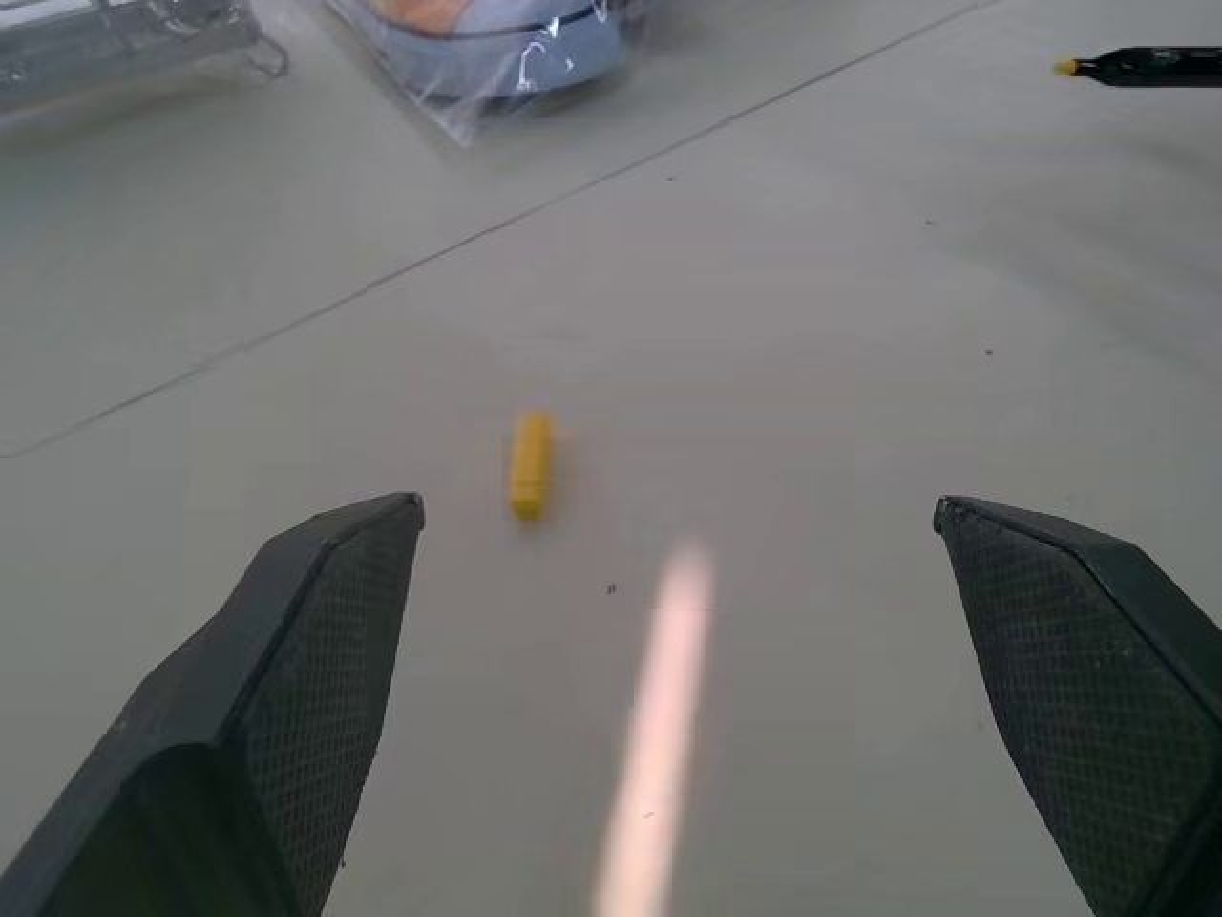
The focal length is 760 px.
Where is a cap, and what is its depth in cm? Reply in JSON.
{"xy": [527, 465], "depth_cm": 22.3}
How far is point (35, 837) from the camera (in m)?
0.052
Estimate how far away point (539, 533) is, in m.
0.225
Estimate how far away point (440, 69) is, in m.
0.391
